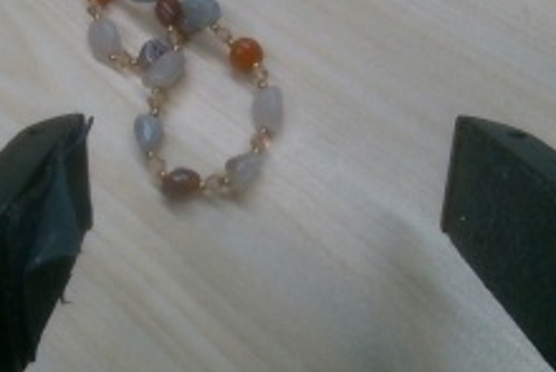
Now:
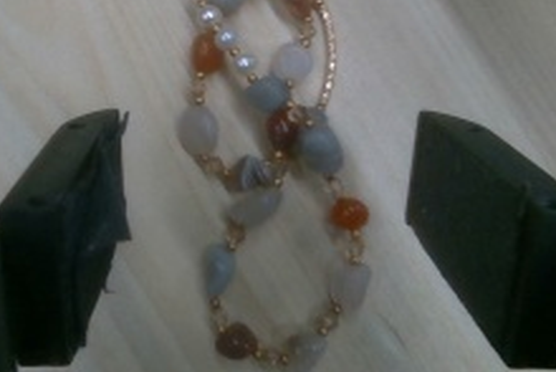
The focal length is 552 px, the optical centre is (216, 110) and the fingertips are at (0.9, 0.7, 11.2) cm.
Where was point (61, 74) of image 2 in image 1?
out of view
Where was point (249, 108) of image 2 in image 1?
[140, 11]
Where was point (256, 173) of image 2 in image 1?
[156, 47]
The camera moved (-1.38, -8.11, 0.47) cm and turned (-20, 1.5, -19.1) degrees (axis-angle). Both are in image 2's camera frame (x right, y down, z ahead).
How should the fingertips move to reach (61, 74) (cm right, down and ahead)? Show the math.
In image 1: out of view, so can't triangulate
Estimated depth ~ 12.8 cm
Right of the camera = (x - centre x) * depth / focal length = (61 - 216) * 12.8 / 552 = -3.6 cm
Down from the camera = (y - centre y) * depth / focal length = (74 - 110) * 12.8 / 552 = -0.8 cm
From the fingertips = (right, down, depth) - fingertips = (-3.6, -0.8, 12.8) - (0.9, 0.7, 11.2) = (-4.5, -1.5, 1.6) cm
Between the fingers? no
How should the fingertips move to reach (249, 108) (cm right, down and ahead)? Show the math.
In image 1: (140, 11)
Lens distortion: small
With the camera's turn undone = (140, 11) rotated by (20, -1.5, 19.1) degrees = (191, -234)
Disparity in y = -234 - 108 = -342 px
Pixels from centre = -234 - 110 = -344 px
Depth = (focal length * move down - pixels from centre * move ahead) / disparity = (552 * (-8.11) - (-344) * 0.47) / (-342) = (-4476.72 - (-161.68)) / (-342) = -4315.04 / (-342) = 12.6 cm
Right of the camera = (x - centre x) * depth / focal length = (249 - 216) * 12.6 / 552 = 0.8 cm
Down from the camera = (y - centre y) * depth / focal length = (108 - 110) * 12.6 / 552 = 0.0 cm
From the fingertips = (right, down, depth) - fingertips = (0.8, 0.0, 12.6) - (0.9, 0.7, 11.2) = (-0.1, -0.7, 1.4) cm
Between the fingers? no
